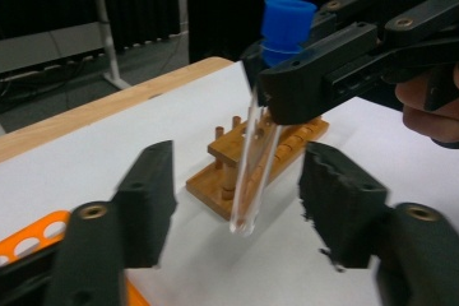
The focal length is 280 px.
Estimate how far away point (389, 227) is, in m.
0.068
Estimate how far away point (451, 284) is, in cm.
4.7
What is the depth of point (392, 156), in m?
0.393
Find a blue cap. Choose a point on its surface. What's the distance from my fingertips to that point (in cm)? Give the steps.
Where the fingertips would meet: at (236, 171), depth: about 11.4 cm
Blue cap: at (288, 14), depth: about 9.3 cm
Ahead = object depth - fingertip depth = 9.3 - 11.4 = -2.1 cm
Right of the fingertips: about 1.6 cm
Down from the fingertips: about -5.4 cm
Distance = sqrt(ahead^2 + right^2 + down^2) = sqrt((-2.1)^2 + 1.6^2 + (-5.4)^2) = 6.0 cm
